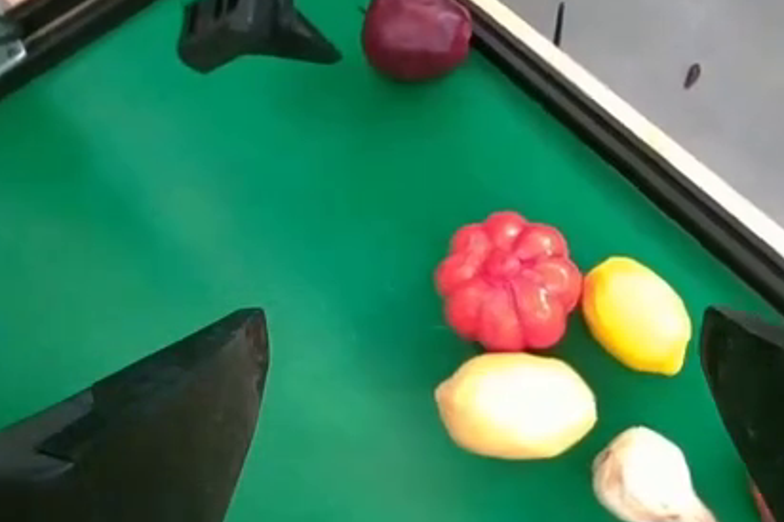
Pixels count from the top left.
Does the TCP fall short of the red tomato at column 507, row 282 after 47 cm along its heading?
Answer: No
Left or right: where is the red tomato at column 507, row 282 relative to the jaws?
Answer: Right
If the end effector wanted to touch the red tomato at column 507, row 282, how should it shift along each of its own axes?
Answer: 2.8 cm to the right / 8.7 cm down / 20.5 cm forward
